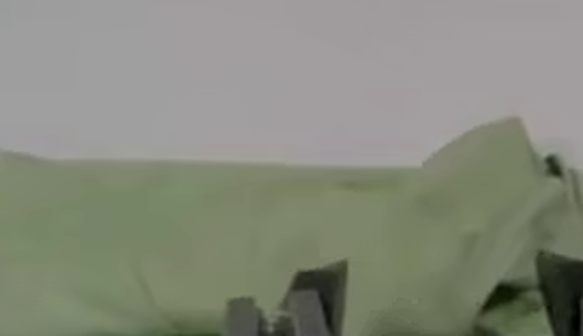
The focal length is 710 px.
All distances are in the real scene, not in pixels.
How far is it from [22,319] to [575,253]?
8.85 inches

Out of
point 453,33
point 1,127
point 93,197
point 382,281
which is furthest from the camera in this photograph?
point 453,33

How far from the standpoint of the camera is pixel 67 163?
0.37 metres

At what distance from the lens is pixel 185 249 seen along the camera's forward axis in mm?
324

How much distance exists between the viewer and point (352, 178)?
0.35m

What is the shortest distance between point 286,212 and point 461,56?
0.544 ft

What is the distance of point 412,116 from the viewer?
38.5 cm

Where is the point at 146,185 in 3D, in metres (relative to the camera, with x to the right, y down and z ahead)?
(-0.067, 0.008, 0.358)

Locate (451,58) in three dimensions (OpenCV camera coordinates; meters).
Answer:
(0.098, -0.067, 0.427)

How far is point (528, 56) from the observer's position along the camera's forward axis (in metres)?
0.42

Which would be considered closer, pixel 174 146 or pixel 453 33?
pixel 174 146

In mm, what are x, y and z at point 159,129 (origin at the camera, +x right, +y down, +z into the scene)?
(-67, -21, 391)

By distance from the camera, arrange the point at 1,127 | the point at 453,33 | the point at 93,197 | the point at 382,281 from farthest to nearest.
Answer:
the point at 453,33
the point at 1,127
the point at 93,197
the point at 382,281

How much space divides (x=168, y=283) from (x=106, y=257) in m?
0.03

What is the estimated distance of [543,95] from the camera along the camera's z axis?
0.39 meters

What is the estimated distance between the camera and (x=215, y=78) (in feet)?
1.39

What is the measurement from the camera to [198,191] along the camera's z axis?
0.35m

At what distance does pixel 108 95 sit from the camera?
41.6cm

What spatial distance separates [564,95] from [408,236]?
0.16m

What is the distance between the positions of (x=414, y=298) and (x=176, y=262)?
10.4 cm

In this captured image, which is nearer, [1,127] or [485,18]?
[1,127]

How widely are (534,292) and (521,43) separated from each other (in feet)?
0.69

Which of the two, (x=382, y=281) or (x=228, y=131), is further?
(x=228, y=131)
